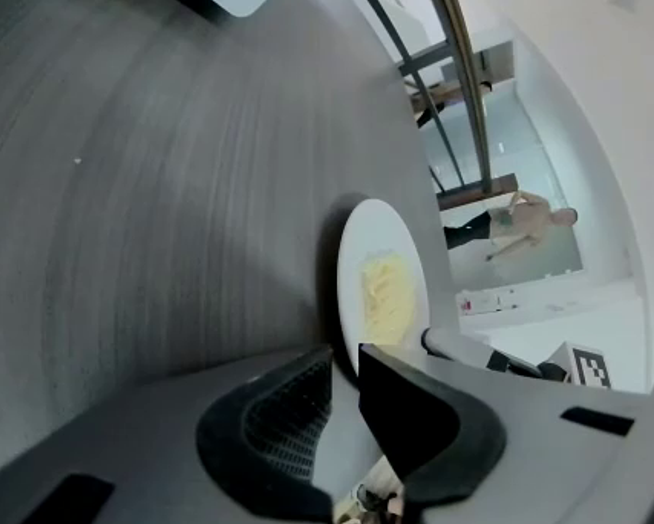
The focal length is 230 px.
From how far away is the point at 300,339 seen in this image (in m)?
0.114

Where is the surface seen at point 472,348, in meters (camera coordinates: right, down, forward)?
(0.125, 0.080, 0.178)

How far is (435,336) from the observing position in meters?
0.199

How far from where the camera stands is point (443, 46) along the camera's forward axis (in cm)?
57.4

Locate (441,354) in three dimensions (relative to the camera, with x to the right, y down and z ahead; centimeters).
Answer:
(9.9, 8.4, 18.6)

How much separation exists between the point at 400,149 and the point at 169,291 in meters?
0.371

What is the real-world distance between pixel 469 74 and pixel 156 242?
3.848 feet

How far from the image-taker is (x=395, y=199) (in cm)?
26.4

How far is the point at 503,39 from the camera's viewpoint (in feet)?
6.266

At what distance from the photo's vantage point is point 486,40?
206.6cm

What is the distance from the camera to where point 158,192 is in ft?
0.226

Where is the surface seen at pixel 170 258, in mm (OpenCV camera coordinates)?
(-52, 0, 71)

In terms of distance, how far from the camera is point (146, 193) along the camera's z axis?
0.215ft

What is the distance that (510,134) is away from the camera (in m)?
2.866

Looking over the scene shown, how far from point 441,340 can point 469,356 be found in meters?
0.028
